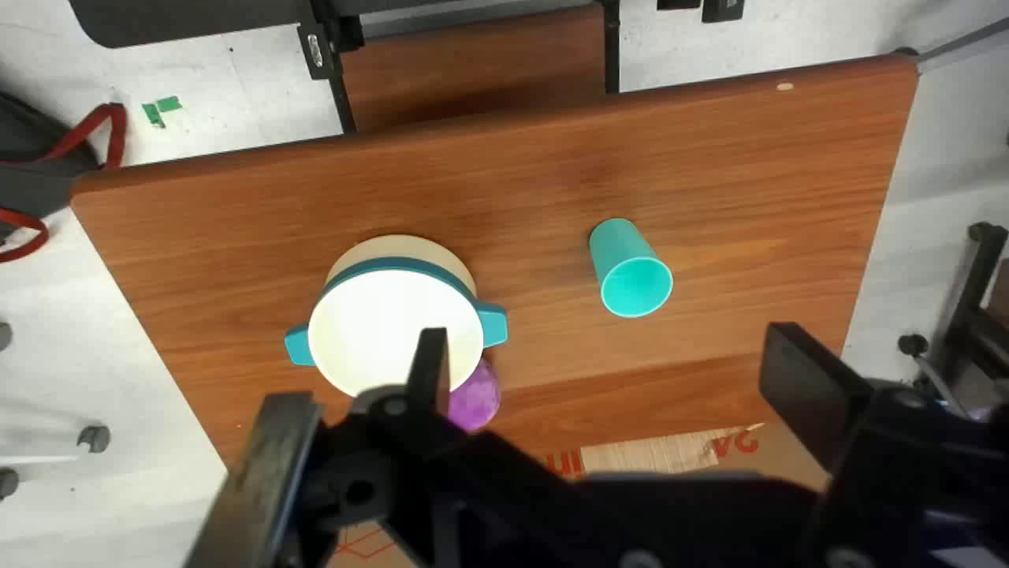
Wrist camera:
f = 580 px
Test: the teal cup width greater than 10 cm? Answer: no
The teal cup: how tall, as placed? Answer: 6 cm
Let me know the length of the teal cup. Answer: 8 cm
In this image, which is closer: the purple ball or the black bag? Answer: the purple ball
